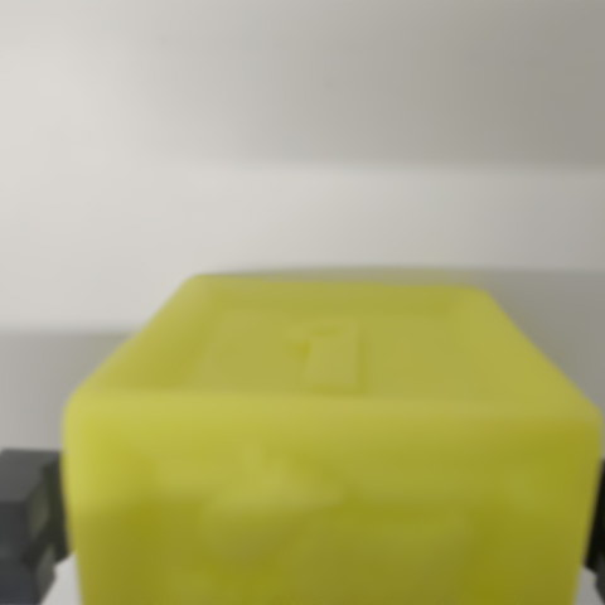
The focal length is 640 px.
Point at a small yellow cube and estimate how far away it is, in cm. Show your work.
Position in the image: (295, 441)
Endpoints: (66, 441), (600, 441)
Span in pixels = 600 - 66 = 534 px
Real span: about 5.4 cm
Distance = focal length * real span / span in pixels = 640 * 5.4 / 534 = 6.5 cm
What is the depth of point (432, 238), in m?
0.114
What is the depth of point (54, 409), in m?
0.123
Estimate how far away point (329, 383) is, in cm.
7.4
